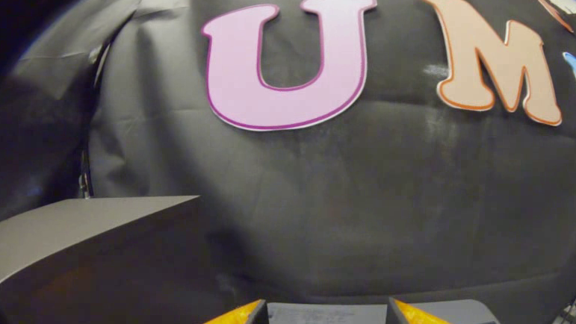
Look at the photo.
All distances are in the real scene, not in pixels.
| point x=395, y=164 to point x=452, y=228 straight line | 6.4 inches |
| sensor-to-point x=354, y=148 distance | 14.0 inches |
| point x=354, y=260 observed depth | 14.4 inches |
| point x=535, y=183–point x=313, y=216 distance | 17.1 inches |
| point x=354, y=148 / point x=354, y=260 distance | 8.5 inches |
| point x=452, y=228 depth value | 12.8 inches |
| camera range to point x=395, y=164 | 13.5 inches |
